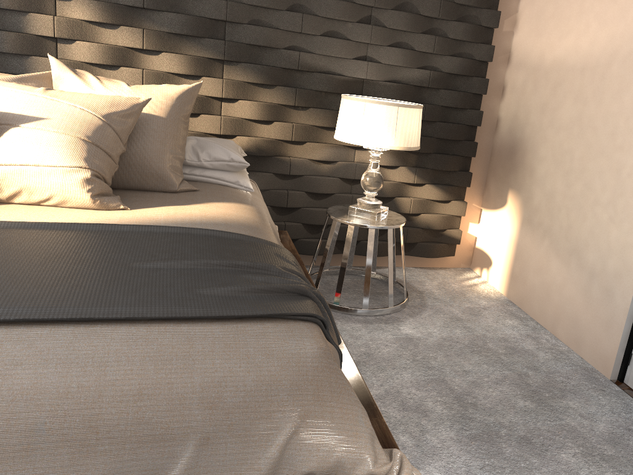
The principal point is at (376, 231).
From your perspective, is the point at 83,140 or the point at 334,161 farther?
the point at 334,161

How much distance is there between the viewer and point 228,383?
1.18 metres

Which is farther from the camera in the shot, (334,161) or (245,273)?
(334,161)

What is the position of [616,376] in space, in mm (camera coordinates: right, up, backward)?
(1126, -676, -2549)

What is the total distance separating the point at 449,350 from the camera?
2.62 metres

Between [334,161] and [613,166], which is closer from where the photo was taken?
[613,166]

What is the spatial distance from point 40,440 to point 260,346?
0.46m

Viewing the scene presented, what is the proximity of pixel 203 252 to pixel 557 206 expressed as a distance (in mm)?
2009

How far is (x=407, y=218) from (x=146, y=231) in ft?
6.73

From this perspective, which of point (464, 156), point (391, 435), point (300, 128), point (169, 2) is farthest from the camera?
point (464, 156)

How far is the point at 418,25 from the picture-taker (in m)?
3.19

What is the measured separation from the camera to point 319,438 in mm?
1203

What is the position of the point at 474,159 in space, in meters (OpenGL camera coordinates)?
(0.66, 0.49, -3.65)

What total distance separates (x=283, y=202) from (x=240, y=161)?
2.09 ft

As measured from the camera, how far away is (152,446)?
3.55ft

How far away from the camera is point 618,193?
254 cm

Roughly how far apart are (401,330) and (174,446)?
1752mm

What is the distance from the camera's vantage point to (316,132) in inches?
126

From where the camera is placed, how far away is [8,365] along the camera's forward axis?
3.53 feet

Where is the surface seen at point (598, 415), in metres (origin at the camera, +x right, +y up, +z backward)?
(0.91, -0.75, -2.23)

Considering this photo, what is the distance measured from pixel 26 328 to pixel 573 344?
7.95 feet

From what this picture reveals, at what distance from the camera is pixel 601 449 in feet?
6.59

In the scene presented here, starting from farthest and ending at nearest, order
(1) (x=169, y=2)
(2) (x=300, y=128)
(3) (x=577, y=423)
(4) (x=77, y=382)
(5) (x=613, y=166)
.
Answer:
(2) (x=300, y=128)
(1) (x=169, y=2)
(5) (x=613, y=166)
(3) (x=577, y=423)
(4) (x=77, y=382)
